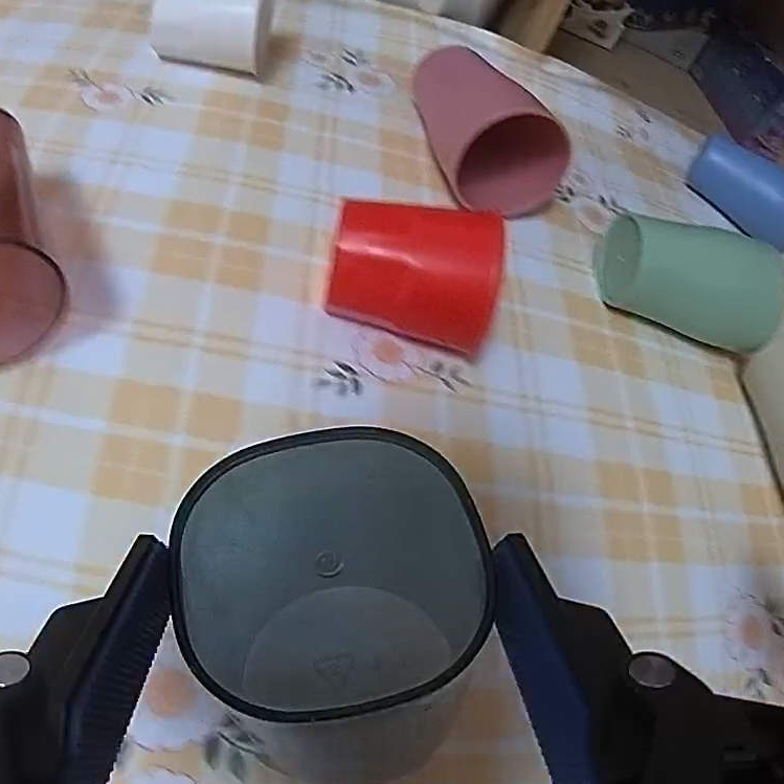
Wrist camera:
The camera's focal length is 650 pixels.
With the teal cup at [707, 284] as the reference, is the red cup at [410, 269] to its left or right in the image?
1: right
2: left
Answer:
2
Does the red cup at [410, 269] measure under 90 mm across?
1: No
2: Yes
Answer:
2
